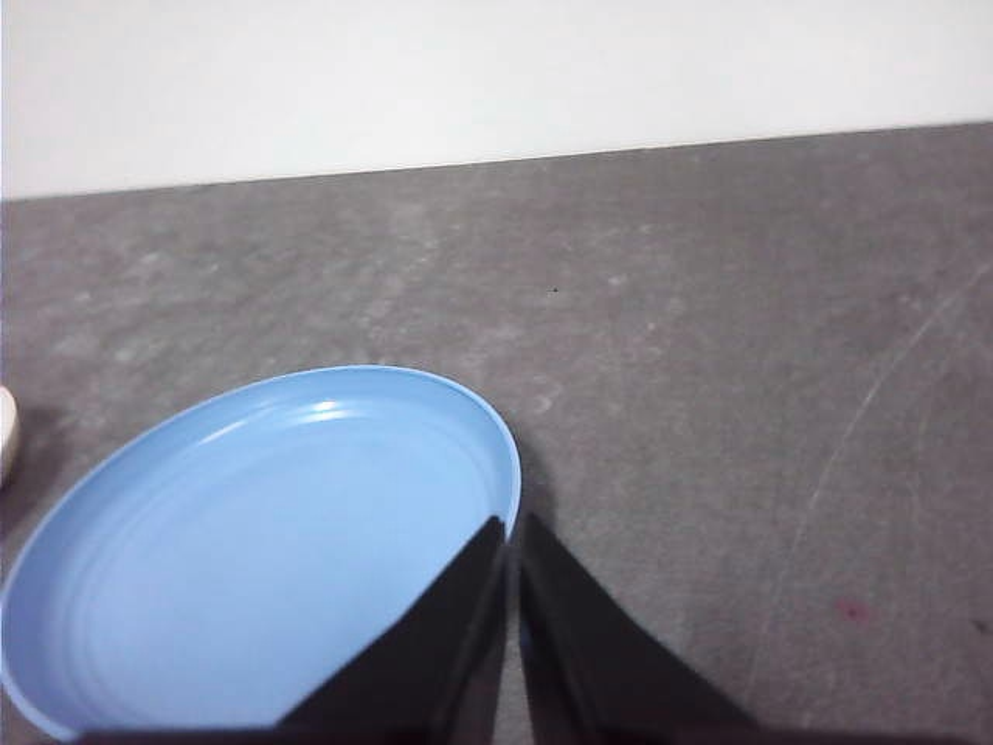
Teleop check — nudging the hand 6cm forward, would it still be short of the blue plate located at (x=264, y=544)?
Yes
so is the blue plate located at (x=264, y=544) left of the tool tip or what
Yes
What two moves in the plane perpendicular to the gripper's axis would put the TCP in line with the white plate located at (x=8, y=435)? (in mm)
It's 253mm left and 86mm down.
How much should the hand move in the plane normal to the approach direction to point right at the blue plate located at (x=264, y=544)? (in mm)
You'd move 105mm left and 105mm down.
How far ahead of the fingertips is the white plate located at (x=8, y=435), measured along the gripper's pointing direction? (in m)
0.214m in the pointing direction.
